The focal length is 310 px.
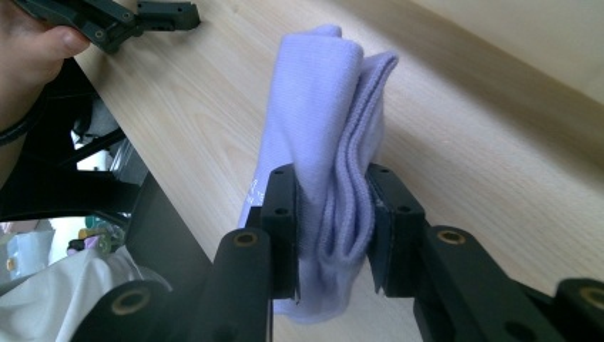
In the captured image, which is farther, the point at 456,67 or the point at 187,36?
the point at 187,36

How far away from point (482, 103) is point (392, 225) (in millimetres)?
96

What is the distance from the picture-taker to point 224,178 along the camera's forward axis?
22.0cm

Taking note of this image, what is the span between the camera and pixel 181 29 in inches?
9.16

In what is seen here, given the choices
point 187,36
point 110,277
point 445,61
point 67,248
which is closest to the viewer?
point 445,61

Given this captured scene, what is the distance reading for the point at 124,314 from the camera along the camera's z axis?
0.172ft

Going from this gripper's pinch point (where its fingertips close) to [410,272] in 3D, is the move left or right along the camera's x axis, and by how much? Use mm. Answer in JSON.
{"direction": "right", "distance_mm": 18}

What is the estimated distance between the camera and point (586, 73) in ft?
0.387

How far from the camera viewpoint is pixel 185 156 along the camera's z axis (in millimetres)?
242

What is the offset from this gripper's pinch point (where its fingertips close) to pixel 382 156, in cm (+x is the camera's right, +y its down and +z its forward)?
(3.3, -1.4, 4.8)

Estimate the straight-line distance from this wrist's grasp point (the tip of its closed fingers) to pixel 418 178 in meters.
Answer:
0.061

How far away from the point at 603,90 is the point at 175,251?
0.390 meters

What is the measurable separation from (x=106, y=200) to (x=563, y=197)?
1.871 ft

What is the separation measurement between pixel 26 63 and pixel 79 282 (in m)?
0.204

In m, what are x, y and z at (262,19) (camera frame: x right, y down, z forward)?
(-0.026, -0.101, 0.206)

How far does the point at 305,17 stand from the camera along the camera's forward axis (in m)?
0.188

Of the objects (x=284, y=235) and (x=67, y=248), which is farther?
(x=67, y=248)

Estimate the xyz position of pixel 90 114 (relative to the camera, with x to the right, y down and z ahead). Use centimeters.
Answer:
(-105.1, -27.9, 153.0)

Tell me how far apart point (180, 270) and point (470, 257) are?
364mm

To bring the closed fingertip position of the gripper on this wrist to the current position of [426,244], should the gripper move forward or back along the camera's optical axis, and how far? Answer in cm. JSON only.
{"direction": "back", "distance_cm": 4.4}

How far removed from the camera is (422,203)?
0.149 m

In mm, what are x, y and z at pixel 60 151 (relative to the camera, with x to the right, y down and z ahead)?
(-1064, -83, 1356)

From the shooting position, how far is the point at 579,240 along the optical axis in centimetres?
11.8

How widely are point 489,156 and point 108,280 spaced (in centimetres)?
34.9

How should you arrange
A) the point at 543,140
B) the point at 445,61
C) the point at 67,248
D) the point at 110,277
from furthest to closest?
the point at 67,248 > the point at 110,277 > the point at 445,61 > the point at 543,140

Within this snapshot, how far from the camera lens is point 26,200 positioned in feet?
1.362

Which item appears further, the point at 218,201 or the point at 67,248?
the point at 67,248
